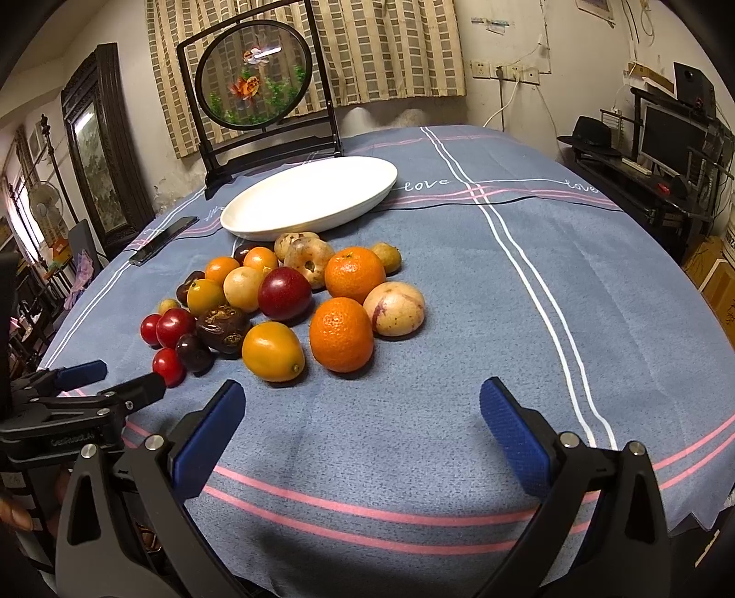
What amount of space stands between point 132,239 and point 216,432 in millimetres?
1884

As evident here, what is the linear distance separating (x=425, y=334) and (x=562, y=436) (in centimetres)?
12.6

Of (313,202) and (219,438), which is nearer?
(219,438)

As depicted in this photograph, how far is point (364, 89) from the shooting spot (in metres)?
0.923

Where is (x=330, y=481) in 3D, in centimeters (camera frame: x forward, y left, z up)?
(11.4, 1.6, -8.5)

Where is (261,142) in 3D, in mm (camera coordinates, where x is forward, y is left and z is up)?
(1167, 504, 775)

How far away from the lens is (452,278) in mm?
221

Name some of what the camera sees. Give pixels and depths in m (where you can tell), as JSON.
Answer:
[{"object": "empty white oval plate", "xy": [313, 197], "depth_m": 0.400}, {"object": "monitor", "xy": [670, 138]}, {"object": "dark stand", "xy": [257, 83], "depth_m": 0.486}]

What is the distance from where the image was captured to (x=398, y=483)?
0.109m

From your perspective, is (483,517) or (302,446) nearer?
(483,517)

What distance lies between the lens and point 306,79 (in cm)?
49.1

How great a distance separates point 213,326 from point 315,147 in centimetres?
56.7

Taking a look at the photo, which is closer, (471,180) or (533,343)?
(533,343)

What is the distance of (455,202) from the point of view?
31.4cm

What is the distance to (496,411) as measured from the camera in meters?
0.091

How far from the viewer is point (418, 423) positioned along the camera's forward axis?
0.135 m

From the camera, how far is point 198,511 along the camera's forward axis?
9.8cm

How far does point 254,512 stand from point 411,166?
1.594 ft
